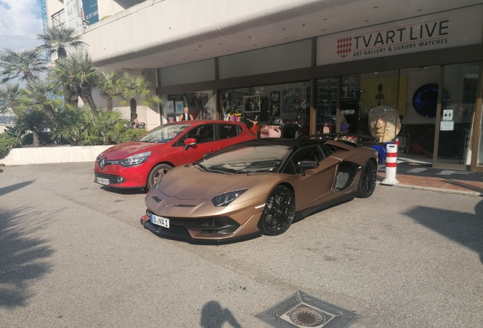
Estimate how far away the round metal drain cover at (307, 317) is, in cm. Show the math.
Endpoints: (289, 312), (324, 321)
Physical size ≈ 29.1 cm
Size in the image = √((324 − 289)² + (321 − 312)²) = 36 px
Focal length ≈ 340 px
Depth = focal length × physical size ÷ size in the image = 340 × 29.1 ÷ 36 = 274.8 cm
